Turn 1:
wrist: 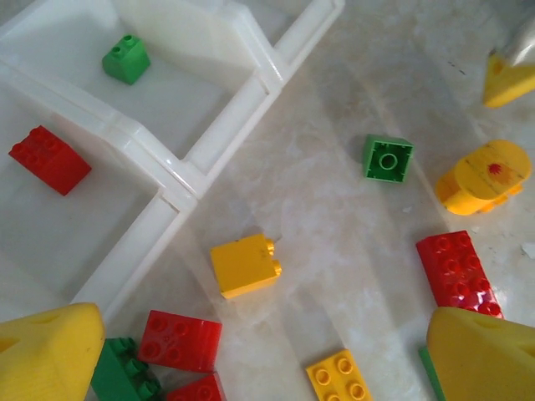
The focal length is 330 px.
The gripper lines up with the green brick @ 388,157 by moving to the right.
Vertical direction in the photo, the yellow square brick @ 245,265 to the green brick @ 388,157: up.
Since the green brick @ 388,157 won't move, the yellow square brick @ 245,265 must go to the right in the image to meet it.
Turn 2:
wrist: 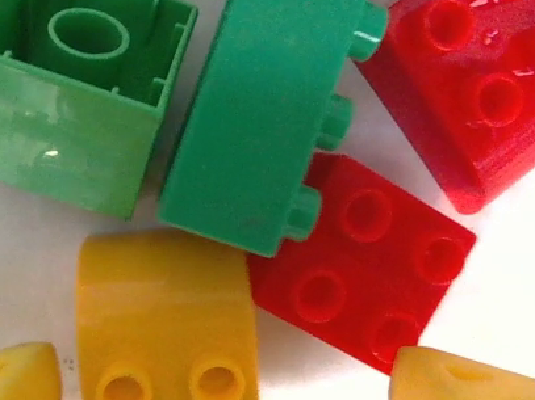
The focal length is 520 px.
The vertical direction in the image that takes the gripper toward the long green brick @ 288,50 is up.
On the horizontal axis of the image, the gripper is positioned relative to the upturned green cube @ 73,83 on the right.
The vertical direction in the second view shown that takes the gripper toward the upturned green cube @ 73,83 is up.
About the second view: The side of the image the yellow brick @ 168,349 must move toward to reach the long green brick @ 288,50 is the right.
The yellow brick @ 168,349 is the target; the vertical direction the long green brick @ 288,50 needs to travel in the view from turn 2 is down.
